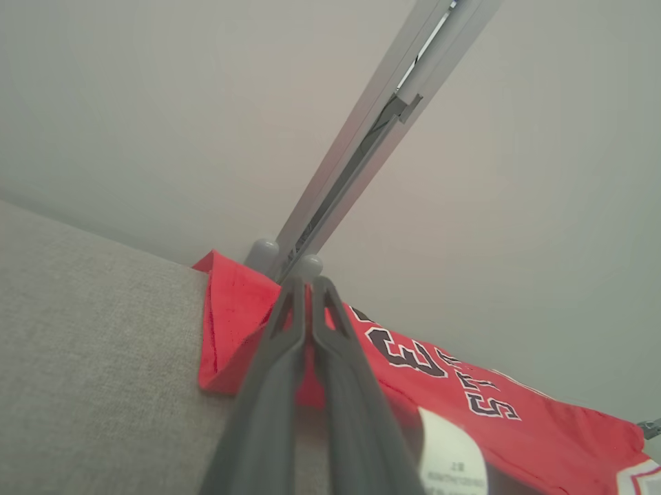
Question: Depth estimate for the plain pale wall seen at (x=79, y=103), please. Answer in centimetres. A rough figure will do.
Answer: ~37 centimetres

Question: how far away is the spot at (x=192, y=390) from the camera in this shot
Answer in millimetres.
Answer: ~146 millimetres

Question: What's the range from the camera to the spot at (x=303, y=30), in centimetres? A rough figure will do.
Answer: ~35 centimetres

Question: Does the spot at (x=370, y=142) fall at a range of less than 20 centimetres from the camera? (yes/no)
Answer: no

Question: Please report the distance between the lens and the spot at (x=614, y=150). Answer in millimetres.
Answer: ~447 millimetres

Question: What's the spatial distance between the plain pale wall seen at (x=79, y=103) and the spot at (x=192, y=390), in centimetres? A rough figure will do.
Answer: ~39 centimetres

